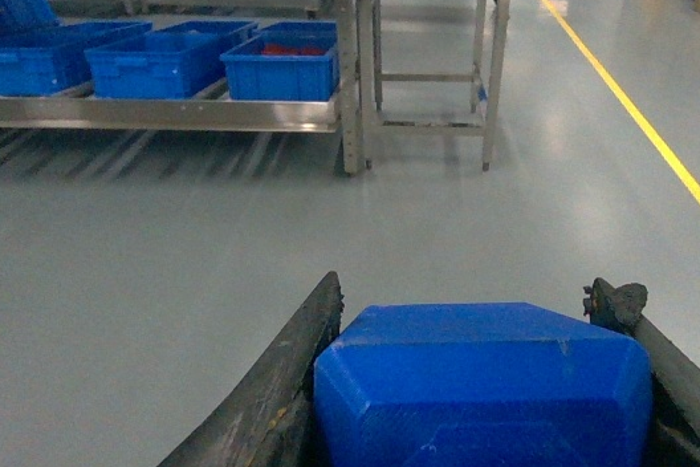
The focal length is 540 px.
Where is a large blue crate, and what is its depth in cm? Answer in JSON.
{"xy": [507, 392], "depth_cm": 6.2}
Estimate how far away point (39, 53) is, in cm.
181.3
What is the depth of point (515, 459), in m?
0.061
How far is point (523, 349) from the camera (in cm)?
6.8
